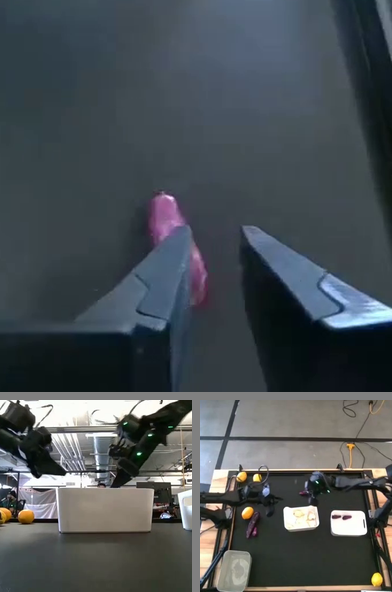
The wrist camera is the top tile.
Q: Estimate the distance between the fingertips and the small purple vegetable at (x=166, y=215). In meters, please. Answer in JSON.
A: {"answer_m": 0.094}
